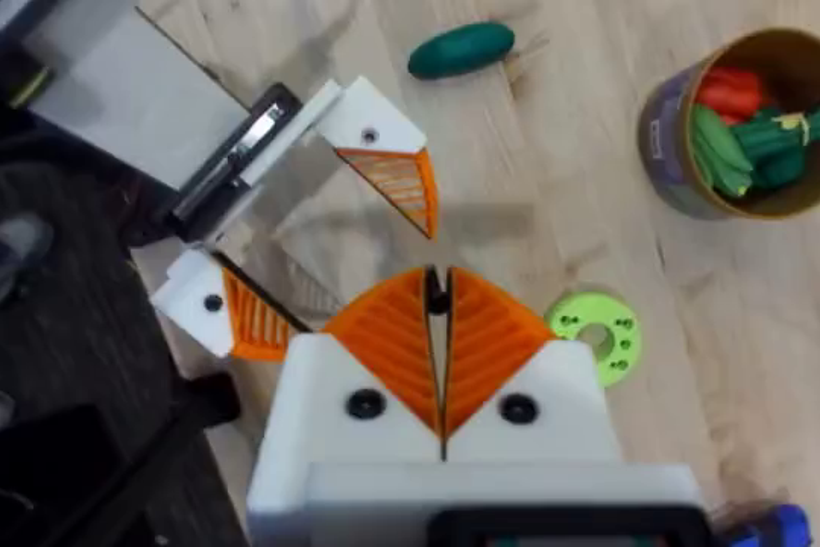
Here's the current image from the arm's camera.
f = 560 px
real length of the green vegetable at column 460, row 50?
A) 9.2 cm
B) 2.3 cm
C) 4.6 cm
A
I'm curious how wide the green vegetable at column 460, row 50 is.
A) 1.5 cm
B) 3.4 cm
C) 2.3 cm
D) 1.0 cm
B
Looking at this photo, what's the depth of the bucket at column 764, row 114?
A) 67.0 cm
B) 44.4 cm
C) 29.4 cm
B
